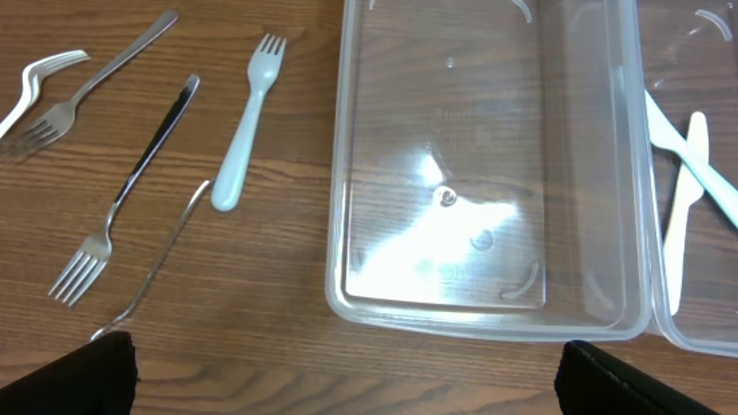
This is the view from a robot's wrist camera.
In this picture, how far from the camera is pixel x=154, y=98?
35.4 cm.
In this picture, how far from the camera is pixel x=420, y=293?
34.0 cm.
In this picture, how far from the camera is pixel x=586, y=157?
35.9 cm.
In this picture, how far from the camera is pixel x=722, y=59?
40.4 cm.
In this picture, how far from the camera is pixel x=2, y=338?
30.7 cm.
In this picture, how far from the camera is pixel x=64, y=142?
34.0 cm.
